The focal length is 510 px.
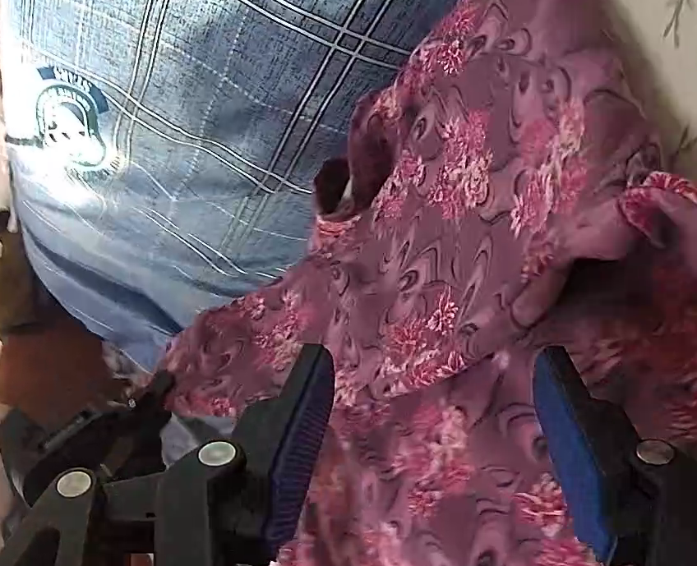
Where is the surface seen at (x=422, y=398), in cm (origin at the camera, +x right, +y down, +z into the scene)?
(3.1, 5.1, 21.7)

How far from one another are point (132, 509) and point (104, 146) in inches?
19.00

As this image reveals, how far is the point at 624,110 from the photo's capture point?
0.375 feet

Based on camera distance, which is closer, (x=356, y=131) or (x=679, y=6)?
(x=679, y=6)

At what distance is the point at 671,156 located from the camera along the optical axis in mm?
109

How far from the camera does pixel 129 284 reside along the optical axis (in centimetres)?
65.9

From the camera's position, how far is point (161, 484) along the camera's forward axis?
0.076 m

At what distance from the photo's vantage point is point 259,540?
69mm

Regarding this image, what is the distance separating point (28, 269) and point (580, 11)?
3.593ft

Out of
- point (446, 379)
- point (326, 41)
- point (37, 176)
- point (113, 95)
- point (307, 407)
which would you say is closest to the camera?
point (307, 407)

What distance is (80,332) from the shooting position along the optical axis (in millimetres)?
944

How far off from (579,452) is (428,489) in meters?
0.132

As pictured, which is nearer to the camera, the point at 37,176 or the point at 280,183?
the point at 280,183

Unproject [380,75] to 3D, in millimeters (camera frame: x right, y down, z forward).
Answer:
(19, -141, 327)

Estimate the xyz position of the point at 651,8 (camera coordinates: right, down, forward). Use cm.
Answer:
(8.8, -8.1, 11.5)

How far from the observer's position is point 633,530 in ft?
0.200

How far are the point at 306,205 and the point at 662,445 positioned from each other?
1.322ft

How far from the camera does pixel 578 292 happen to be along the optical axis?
139mm

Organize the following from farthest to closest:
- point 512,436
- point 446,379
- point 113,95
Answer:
point 113,95 > point 446,379 > point 512,436

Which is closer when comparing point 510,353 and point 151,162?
point 510,353

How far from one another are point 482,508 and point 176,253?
1.588 feet

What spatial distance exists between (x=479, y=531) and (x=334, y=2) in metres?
0.304

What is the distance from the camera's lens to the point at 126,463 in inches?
14.43
